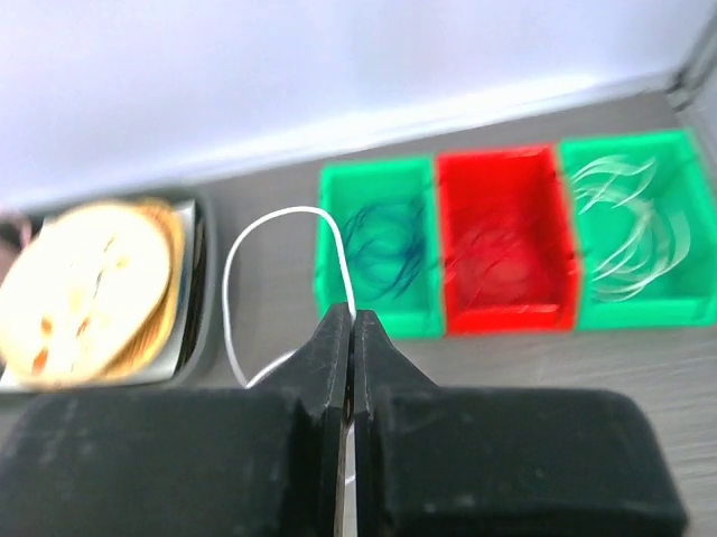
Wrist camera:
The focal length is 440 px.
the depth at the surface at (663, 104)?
52.8 cm or so.

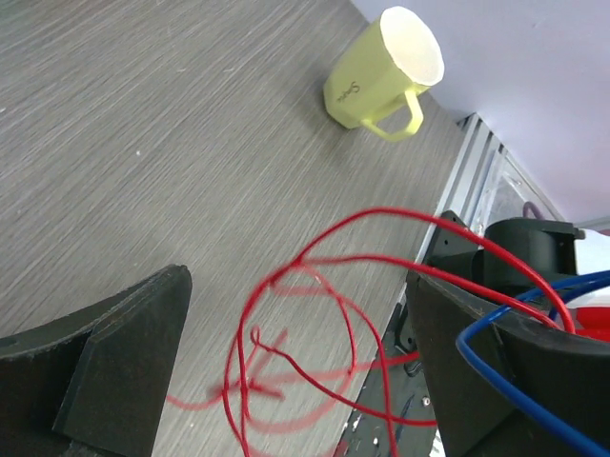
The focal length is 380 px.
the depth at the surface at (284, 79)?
40.3 cm or so.

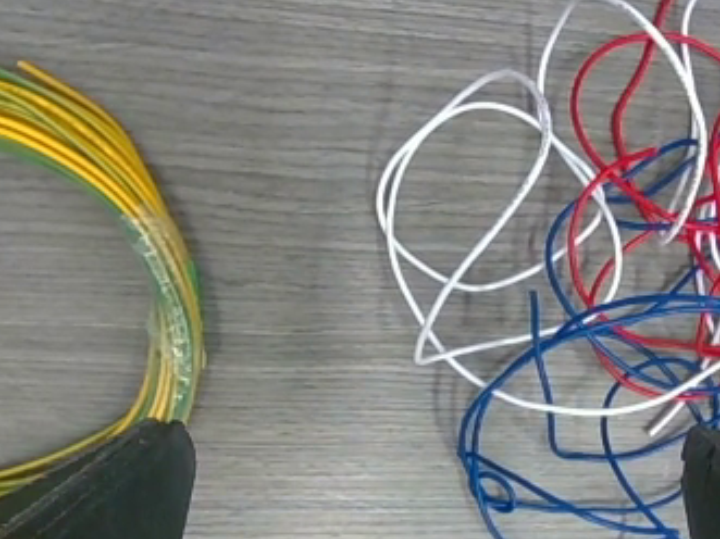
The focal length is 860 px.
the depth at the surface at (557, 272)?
25.8 cm or so.

